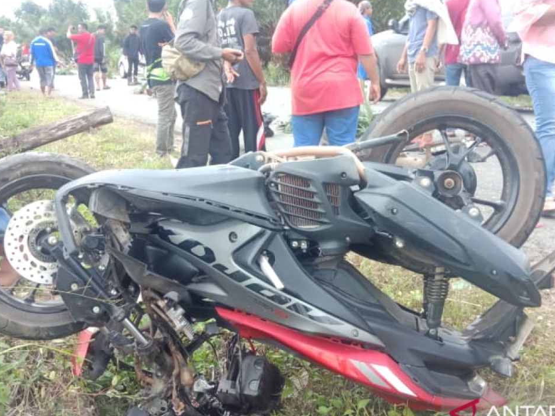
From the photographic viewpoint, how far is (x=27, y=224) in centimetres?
222

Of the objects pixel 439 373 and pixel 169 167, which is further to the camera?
pixel 169 167

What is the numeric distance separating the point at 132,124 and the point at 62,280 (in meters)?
8.13

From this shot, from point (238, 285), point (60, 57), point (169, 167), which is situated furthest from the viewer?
point (60, 57)

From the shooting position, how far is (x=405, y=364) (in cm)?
198

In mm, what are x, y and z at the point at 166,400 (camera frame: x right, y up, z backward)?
(-364, -632, -1967)

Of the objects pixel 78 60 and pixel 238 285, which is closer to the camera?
pixel 238 285

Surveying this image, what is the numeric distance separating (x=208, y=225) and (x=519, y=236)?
141 cm

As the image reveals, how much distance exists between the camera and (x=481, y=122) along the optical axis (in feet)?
8.20

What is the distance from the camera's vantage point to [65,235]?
1.98m

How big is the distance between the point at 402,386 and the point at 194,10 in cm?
317

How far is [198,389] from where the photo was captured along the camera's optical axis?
203 cm

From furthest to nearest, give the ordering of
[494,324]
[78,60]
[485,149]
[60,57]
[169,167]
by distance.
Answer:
[60,57], [78,60], [169,167], [485,149], [494,324]

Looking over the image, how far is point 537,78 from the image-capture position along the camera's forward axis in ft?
12.4

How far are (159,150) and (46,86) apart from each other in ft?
37.3

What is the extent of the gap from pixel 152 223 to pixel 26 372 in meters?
0.88

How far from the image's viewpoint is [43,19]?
59181mm

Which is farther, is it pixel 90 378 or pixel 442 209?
pixel 90 378

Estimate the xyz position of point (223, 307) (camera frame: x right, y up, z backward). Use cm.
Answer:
(-17, -32, -193)

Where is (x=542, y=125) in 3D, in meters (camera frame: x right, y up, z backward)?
(1.70, 0.53, -3.77)

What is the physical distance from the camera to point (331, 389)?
2370 mm

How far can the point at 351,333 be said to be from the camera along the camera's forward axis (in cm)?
188

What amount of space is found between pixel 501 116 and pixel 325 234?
1.05 m
